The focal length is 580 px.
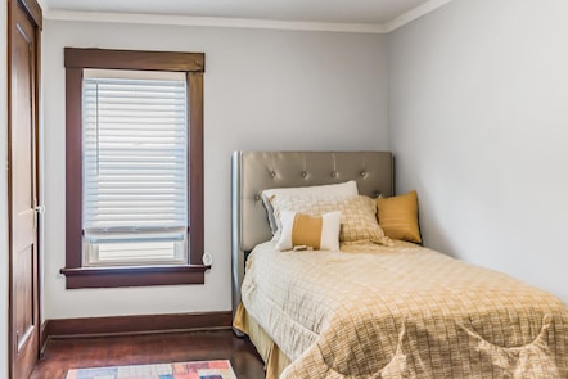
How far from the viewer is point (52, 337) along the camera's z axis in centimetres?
408

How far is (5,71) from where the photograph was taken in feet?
8.82

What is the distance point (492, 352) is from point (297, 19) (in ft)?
9.44

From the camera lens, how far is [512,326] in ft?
8.02

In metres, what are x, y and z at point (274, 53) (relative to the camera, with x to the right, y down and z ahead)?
(-0.08, -1.04, 4.44)

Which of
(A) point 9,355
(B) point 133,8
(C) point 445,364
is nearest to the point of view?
(C) point 445,364

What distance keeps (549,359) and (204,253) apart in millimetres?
2546

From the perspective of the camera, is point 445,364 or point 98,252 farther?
point 98,252

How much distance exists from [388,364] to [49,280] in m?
2.76

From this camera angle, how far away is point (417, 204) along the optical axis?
4148 millimetres

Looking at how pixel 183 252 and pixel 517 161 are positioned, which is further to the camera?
pixel 183 252

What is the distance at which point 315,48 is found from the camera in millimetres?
4527

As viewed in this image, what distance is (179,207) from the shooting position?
4.35m

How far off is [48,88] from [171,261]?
5.04ft

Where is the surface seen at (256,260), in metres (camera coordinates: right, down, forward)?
(-0.18, 0.47, 3.87)

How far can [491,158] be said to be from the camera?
333cm

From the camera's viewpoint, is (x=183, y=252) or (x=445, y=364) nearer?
(x=445, y=364)

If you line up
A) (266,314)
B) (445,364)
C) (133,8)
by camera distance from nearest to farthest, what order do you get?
(445,364) < (266,314) < (133,8)

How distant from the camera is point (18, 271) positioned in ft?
10.1

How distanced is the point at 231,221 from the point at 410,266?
1.68 m

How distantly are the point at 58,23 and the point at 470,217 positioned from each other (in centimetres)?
308

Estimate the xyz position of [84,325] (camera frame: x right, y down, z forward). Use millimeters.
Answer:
(-1442, 983, 4150)

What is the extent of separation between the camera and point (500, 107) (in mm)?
3258
